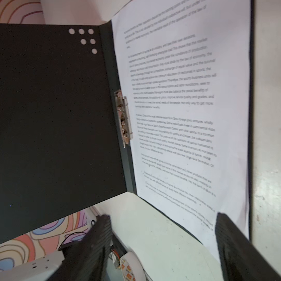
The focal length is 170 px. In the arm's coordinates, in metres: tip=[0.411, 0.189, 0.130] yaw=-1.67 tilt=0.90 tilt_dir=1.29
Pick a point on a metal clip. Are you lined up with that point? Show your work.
Metal clip: at (124, 120)
Going straight down, the gripper lands at: (253, 156)
Gap right in the image ≈ -0.222 m
Gap up in the image ≈ -0.016 m, after correcting for the viewing angle (in raw pixels, the point is above the landing spot)
Image right, in the arm's axes = (cos(yaw), sin(yaw)) = (cos(-1.67), sin(-1.67)) = (-0.099, -0.995)
Image up, in the arm's axes = (-sin(yaw), cos(yaw)) = (0.995, -0.099)
Move = gap right × image right + gap up × image up = -0.222 × (-0.099, -0.995) + (-0.016) × (0.995, -0.099) = (0.006, 0.222) m
Target = tip + move = (0.411, 0.189) + (0.006, 0.222) = (0.417, 0.411) m
Length of the move = √(0.006² + 0.222²) = 0.222 m
Lined up (within 0.02 m)? 0.222 ≥ 0.02, so no
